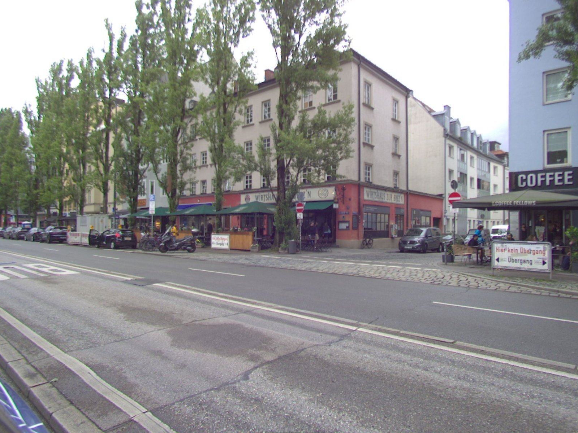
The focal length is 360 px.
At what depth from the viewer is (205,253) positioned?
21423mm

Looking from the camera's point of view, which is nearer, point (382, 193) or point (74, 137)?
point (382, 193)

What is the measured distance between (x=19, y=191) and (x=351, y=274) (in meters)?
73.4

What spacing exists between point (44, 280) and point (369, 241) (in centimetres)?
2167

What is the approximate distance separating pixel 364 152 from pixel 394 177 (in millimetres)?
5270

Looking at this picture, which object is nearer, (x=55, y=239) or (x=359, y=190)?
(x=359, y=190)

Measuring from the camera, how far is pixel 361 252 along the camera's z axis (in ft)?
78.9

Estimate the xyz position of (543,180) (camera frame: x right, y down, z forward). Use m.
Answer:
(12.62, -1.73, 17.77)

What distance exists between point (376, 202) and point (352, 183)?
3.67 m

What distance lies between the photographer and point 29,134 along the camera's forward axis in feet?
193

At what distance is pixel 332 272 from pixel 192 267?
5.38 metres

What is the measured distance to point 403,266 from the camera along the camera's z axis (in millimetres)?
13701

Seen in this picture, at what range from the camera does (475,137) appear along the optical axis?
164 ft

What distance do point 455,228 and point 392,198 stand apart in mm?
16407

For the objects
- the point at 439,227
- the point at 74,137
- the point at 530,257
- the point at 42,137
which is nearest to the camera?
the point at 530,257

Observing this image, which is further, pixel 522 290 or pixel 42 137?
pixel 42 137

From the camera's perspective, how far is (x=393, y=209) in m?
30.4

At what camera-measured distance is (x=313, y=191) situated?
27753 millimetres

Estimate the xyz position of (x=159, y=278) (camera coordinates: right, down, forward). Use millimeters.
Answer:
(-3764, 1749, 10531)

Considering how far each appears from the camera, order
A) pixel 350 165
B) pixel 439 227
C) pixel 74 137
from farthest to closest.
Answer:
pixel 74 137 > pixel 439 227 > pixel 350 165

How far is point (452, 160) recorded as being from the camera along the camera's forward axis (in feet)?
136

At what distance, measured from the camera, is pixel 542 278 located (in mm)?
10405

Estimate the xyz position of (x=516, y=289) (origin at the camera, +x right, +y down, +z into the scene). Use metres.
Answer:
(5.64, 1.77, 8.89)
